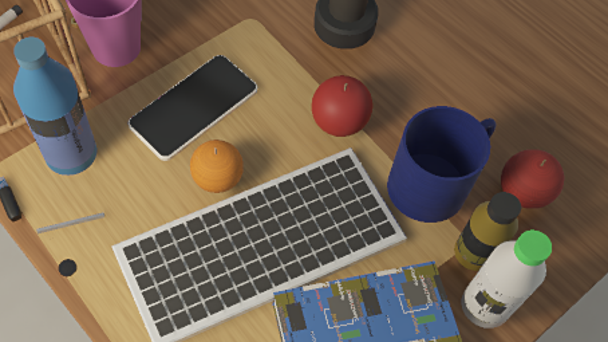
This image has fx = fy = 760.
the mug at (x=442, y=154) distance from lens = 91.1 cm
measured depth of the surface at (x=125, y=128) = 91.4 cm
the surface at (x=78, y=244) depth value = 83.4 cm
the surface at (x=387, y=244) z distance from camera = 84.5 cm
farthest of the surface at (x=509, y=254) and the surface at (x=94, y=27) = the surface at (x=94, y=27)
